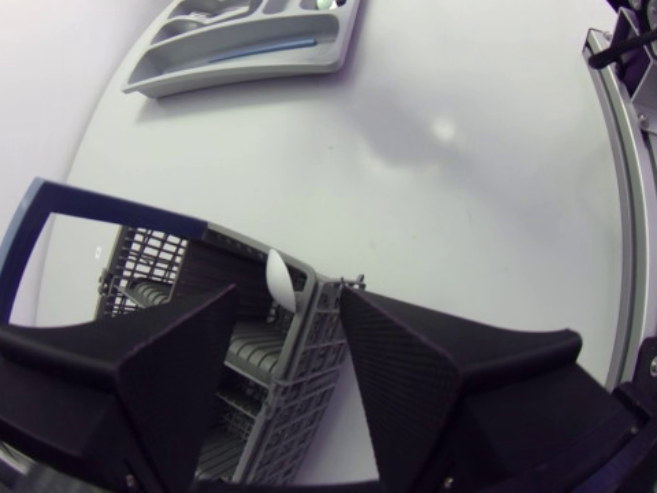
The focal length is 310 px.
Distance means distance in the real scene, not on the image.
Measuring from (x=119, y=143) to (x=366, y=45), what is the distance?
42.2 cm

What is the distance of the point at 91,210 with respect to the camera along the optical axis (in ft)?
0.299

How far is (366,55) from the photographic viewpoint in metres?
0.282

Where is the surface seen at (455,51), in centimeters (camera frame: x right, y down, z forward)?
(13.4, -19.0, 24.8)

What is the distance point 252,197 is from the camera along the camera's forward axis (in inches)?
11.43

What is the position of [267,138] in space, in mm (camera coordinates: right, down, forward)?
(-61, -110, 300)

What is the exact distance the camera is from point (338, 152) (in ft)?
0.880

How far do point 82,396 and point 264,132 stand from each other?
1.010 feet

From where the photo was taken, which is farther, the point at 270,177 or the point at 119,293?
the point at 270,177

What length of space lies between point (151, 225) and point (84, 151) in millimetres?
585

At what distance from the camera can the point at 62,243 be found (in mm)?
433

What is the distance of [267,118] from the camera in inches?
12.08

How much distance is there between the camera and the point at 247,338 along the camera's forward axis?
17.3 cm

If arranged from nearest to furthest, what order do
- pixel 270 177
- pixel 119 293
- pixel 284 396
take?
pixel 284 396 → pixel 119 293 → pixel 270 177

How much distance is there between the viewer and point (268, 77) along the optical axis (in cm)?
31.3

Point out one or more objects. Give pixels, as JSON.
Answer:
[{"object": "blue hoop handle", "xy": [22, 260]}]

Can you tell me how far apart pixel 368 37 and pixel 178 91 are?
0.274 meters

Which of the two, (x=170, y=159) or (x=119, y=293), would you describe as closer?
(x=119, y=293)
